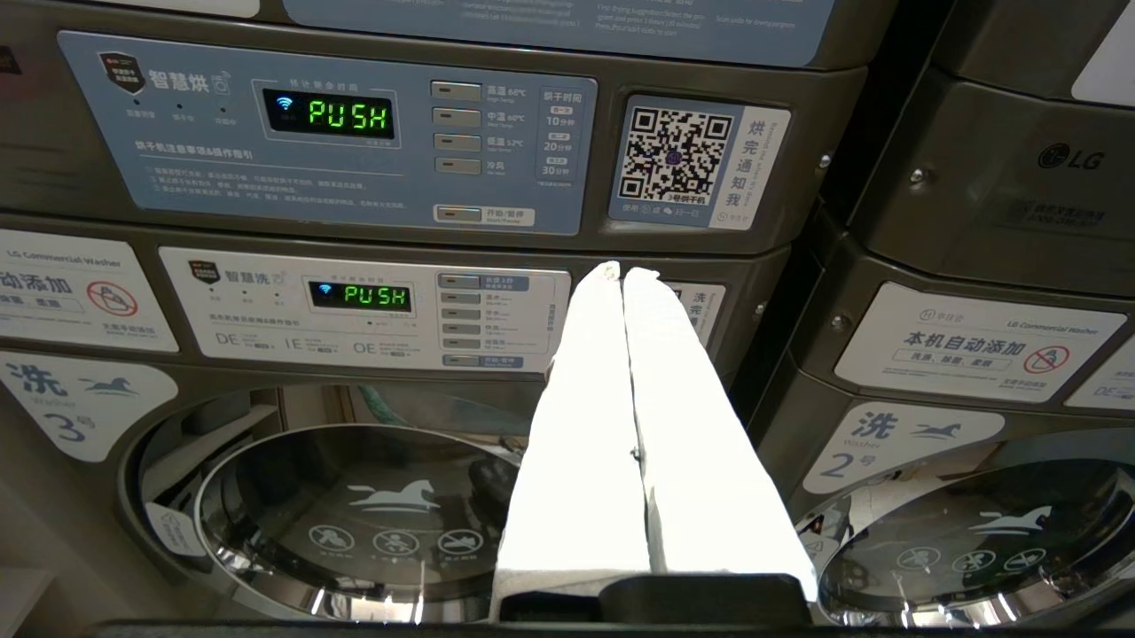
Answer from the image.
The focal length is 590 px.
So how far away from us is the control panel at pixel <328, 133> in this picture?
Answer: 33.6 centimetres, roughly.
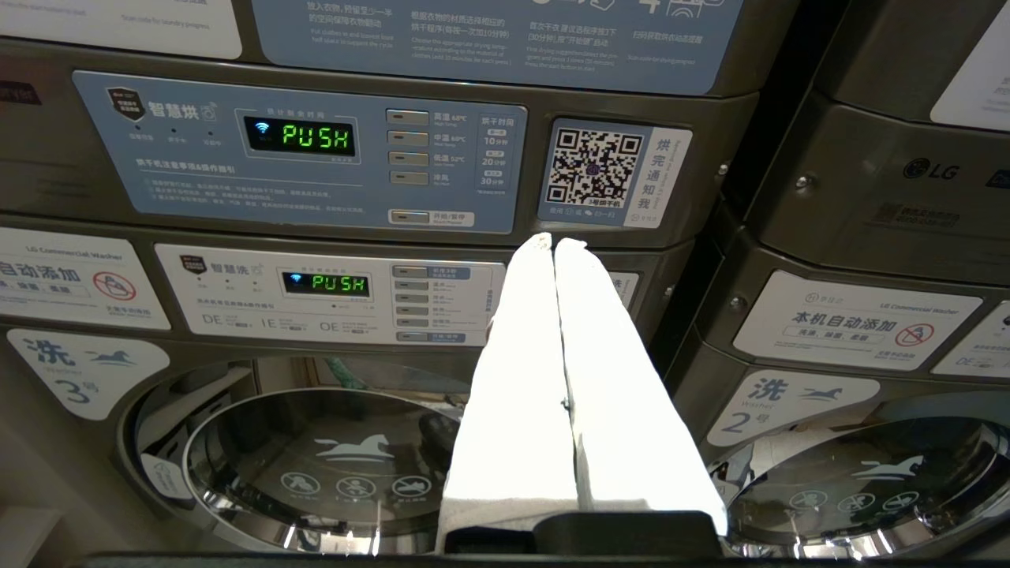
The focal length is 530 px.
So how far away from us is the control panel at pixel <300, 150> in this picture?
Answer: 35.2 centimetres, roughly.
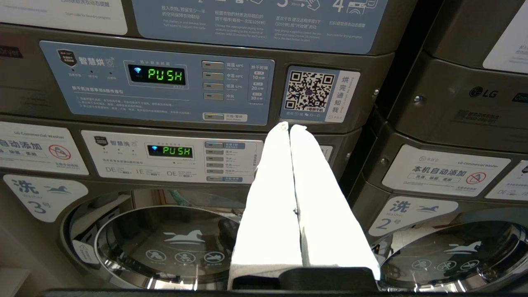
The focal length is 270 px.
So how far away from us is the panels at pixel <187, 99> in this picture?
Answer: 37.3 centimetres, roughly.
